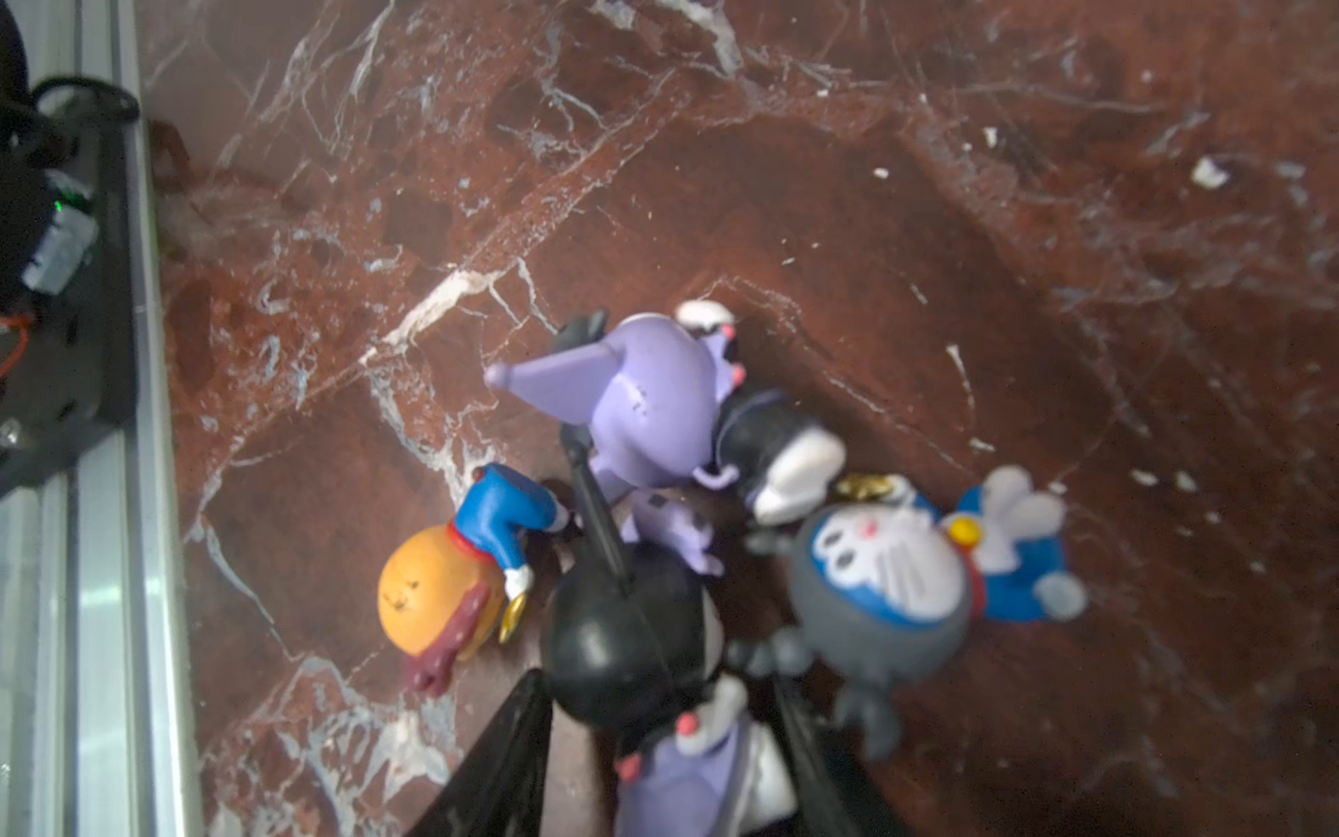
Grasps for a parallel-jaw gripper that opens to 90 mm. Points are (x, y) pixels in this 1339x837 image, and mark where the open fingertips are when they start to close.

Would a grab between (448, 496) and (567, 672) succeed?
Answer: Yes

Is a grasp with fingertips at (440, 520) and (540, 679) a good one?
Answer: Yes

